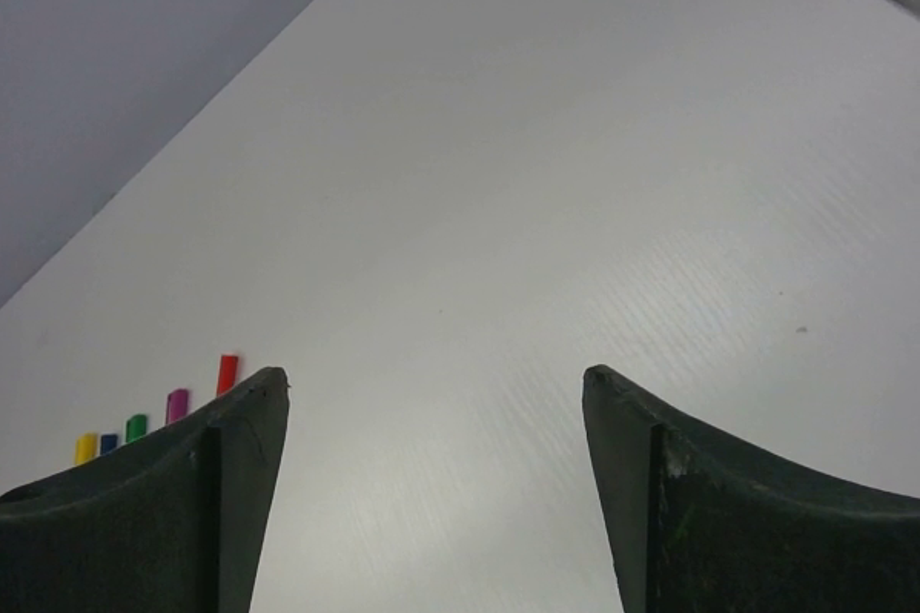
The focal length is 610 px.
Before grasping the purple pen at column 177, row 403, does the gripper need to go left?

yes

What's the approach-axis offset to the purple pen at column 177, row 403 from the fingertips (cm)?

16.9

